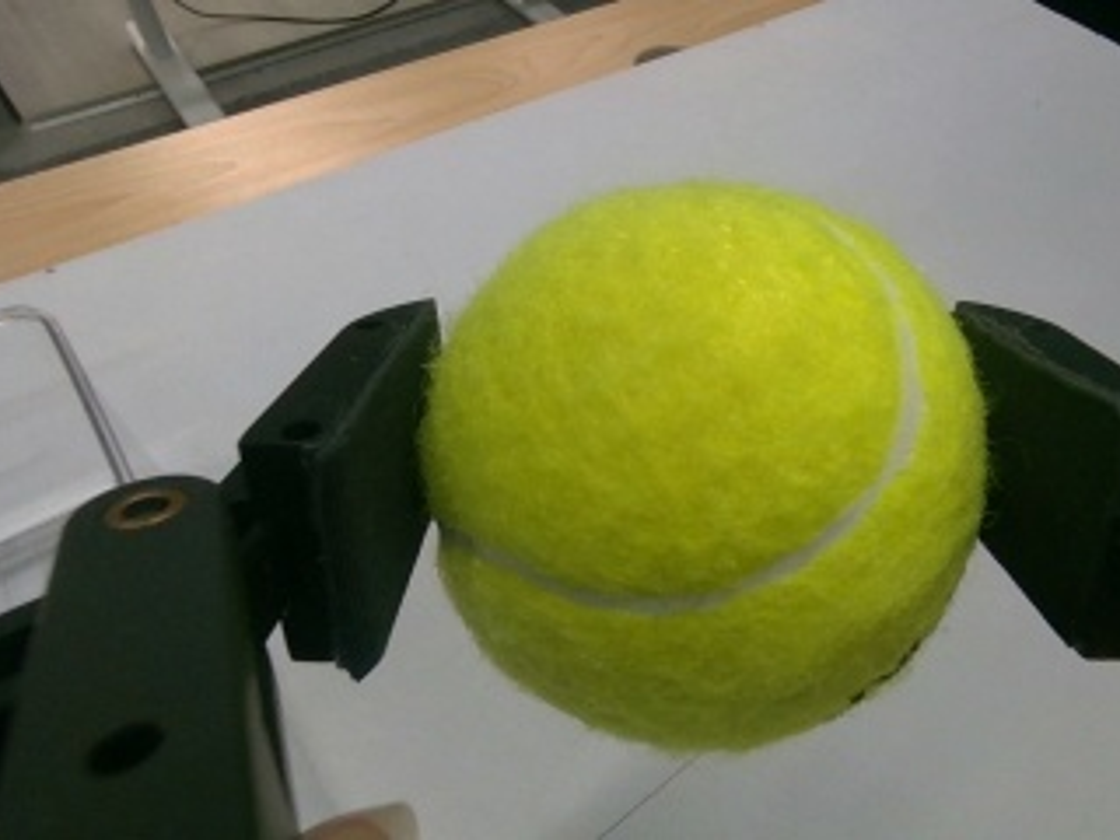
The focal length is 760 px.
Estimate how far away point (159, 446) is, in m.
0.259
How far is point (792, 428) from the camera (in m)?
0.075
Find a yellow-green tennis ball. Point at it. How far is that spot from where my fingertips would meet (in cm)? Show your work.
Where the fingertips would meet: at (677, 387), depth: about 10.8 cm
Yellow-green tennis ball: at (701, 428), depth: about 7.5 cm
Ahead = object depth - fingertip depth = 7.5 - 10.8 = -3.3 cm
Right of the fingertips: about 0.1 cm
Down from the fingertips: about 0.5 cm
Straight-line distance = sqrt(ahead^2 + right^2 + down^2) = sqrt((-3.3)^2 + 0.1^2 + 0.5^2) = 3.3 cm
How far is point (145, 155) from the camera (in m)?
0.386
